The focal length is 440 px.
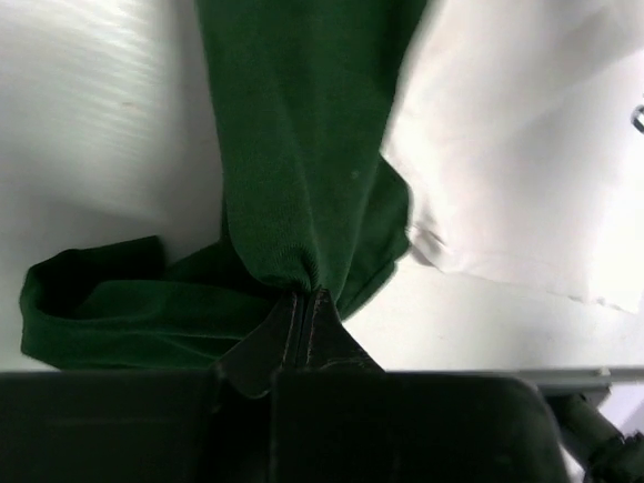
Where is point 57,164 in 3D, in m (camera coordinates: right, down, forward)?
(-0.099, -0.028, 0.162)

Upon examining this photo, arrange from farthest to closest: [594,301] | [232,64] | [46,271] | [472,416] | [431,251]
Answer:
[594,301] → [431,251] → [46,271] → [232,64] → [472,416]

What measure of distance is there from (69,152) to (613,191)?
373 millimetres

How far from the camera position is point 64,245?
0.179 m

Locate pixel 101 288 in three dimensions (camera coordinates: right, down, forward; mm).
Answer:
(-91, 19, 180)

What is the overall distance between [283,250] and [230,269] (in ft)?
0.198

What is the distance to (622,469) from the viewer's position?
44.5 centimetres

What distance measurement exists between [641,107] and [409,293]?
20.9 cm

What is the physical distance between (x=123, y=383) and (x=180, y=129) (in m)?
0.157

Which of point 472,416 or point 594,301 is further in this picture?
point 594,301

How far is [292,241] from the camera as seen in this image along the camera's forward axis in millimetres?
149

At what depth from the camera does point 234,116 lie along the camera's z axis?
15.7 cm

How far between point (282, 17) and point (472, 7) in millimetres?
101

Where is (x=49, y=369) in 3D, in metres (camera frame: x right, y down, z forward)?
(-0.127, 0.060, 0.201)

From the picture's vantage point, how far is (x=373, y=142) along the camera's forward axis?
7.39 inches

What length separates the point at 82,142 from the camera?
0.162 meters

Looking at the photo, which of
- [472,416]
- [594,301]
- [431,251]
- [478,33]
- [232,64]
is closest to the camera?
[472,416]

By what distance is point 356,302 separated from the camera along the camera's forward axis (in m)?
0.248

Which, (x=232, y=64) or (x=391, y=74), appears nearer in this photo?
(x=232, y=64)

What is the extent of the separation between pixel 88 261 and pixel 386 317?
7.36 inches

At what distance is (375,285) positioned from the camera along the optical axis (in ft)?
0.816

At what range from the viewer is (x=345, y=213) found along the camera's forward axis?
0.180m
